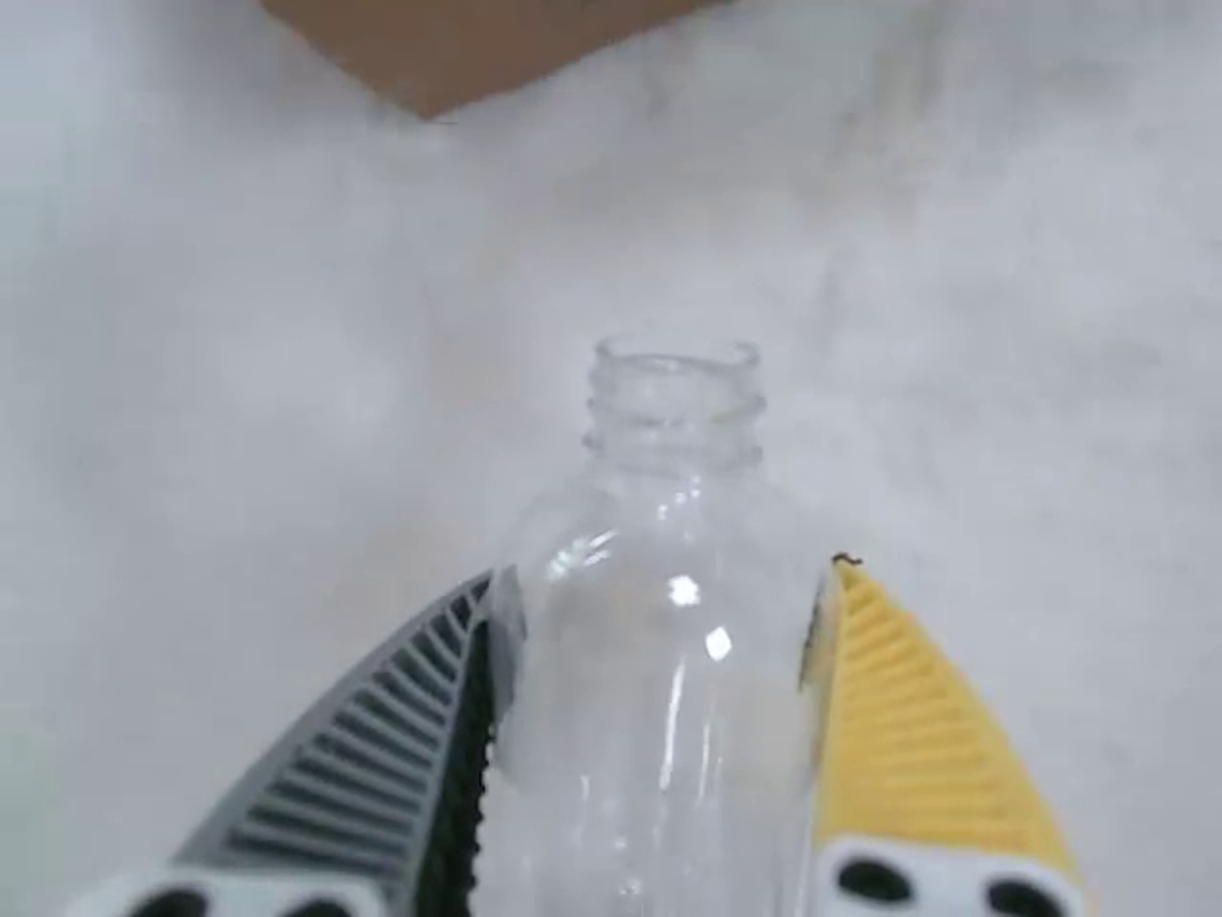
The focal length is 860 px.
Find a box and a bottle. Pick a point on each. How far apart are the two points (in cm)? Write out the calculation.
Box: at (434, 56), depth ≈ 12.9 cm
Bottle: at (596, 698), depth ≈ 11.0 cm
Difference in the image plane ≈ 9.4 cm
Depth difference = 12.9 − 11.0 = 1.9 cm
Straight-line distance = √(difference in the image plane² + depth difference²) = √(9.4² + 1.9²) = 9.6 cm
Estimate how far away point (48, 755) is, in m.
0.174
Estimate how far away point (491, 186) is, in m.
0.154
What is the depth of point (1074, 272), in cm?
14.0
